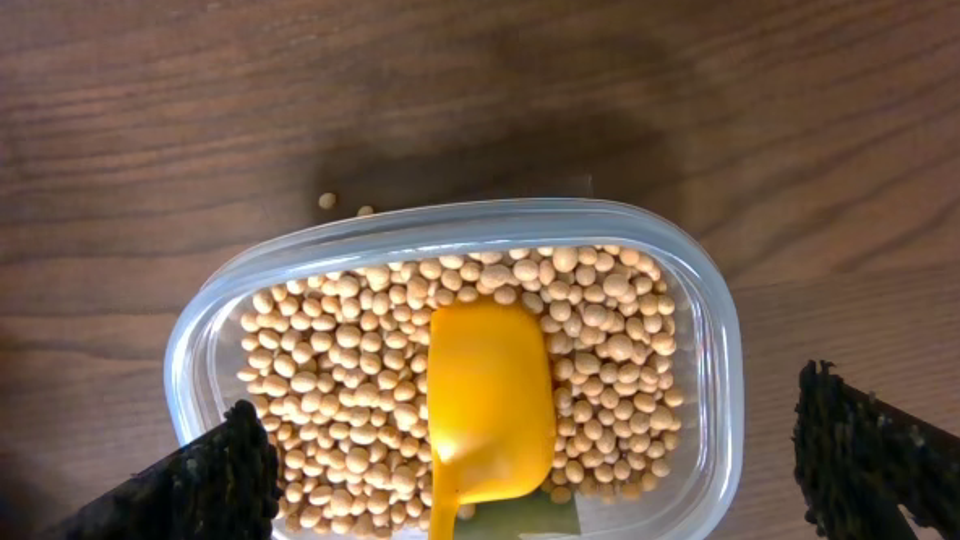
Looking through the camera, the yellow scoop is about 0.155 metres away.
